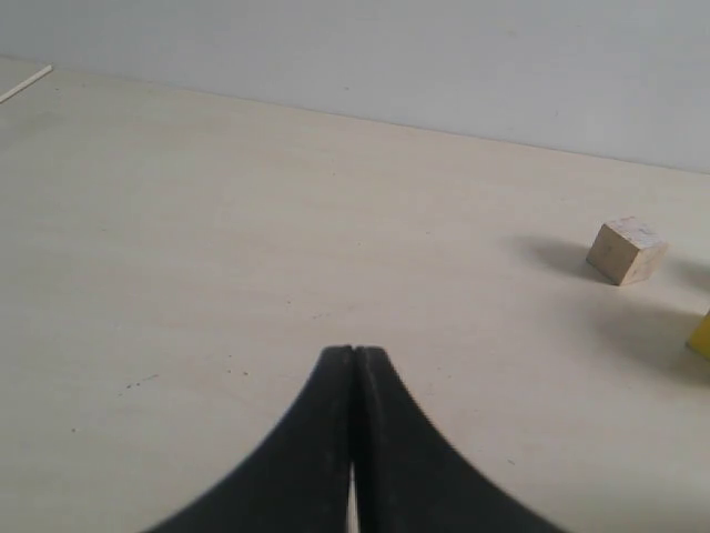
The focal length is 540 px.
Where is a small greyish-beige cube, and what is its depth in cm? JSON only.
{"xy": [627, 250], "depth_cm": 44.9}
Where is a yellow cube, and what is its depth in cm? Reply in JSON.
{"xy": [699, 341], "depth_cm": 40.1}
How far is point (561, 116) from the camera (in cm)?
64.2
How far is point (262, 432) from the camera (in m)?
0.30
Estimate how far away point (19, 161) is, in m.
0.47
